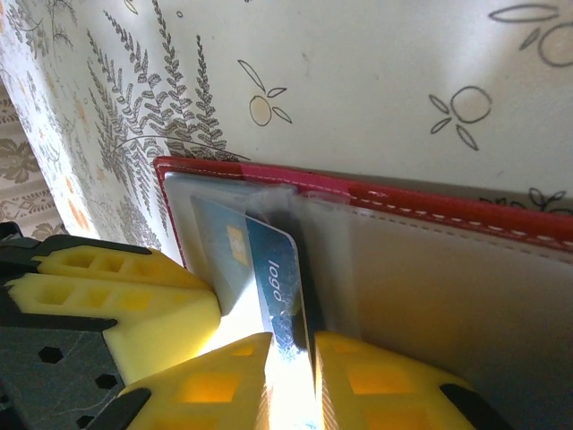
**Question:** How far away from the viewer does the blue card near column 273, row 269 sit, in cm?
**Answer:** 9.2cm

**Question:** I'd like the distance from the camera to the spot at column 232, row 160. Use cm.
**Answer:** 10.9cm

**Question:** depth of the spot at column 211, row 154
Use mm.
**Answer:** 117mm

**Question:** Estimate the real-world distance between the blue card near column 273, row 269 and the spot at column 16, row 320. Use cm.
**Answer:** 7.2cm

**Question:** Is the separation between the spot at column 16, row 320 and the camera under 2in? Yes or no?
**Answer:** No

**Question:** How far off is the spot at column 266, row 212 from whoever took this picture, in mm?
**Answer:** 89mm

